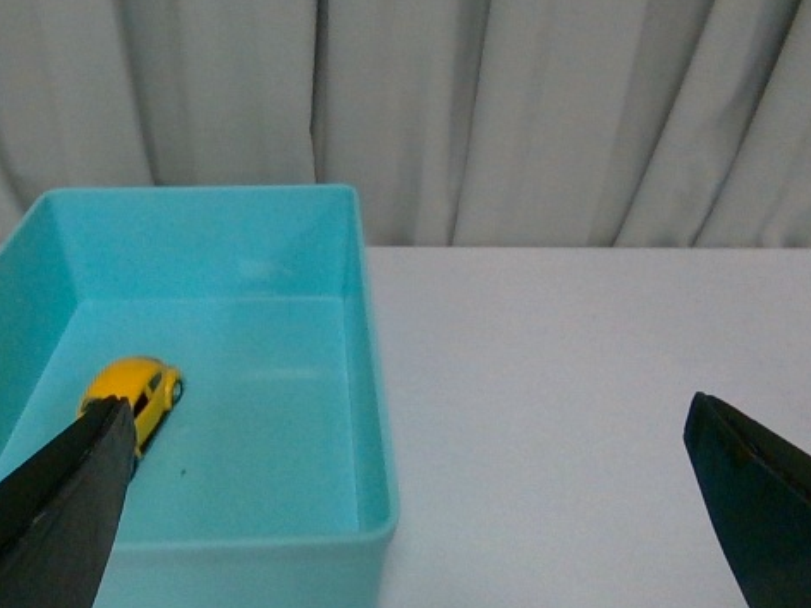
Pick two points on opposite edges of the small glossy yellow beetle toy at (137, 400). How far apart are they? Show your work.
Physical size ≈ 4.8 cm
Edges: (98, 375), (163, 417)
Size in the image = √((163 − 98)² + (417 − 375)²) = 77 px
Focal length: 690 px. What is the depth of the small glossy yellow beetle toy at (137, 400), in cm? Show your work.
Distance from the camera = focal length × physical size ÷ size in the image = 690 × 4.8 ÷ 77 = 43.0 cm
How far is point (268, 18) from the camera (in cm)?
49.3
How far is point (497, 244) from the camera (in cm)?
61.8
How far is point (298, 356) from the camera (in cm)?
51.8
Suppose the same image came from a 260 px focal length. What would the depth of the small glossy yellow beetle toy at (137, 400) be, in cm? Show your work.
Distance from the camera = focal length × physical size ÷ size in the image = 260 × 4.8 ÷ 77 = 16.2 cm
